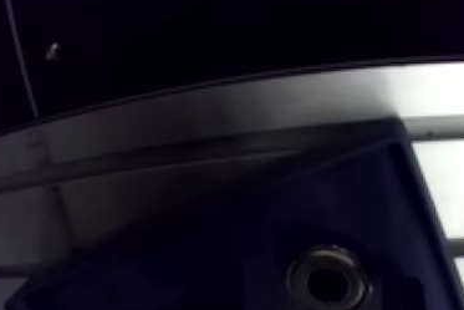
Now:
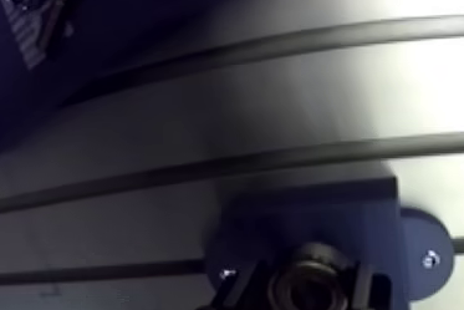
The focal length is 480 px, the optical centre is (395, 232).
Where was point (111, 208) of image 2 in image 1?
out of view
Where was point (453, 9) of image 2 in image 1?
out of view
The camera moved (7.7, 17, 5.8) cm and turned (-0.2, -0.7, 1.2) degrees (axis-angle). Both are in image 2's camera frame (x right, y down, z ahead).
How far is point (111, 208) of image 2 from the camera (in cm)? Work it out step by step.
Same point in image 1: out of view, so can't triangulate
Depth by eye ≈ 21.3 cm
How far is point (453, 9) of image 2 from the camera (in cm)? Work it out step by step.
Same point in image 1: out of view, so can't triangulate
Depth by eye ≈ 17.3 cm
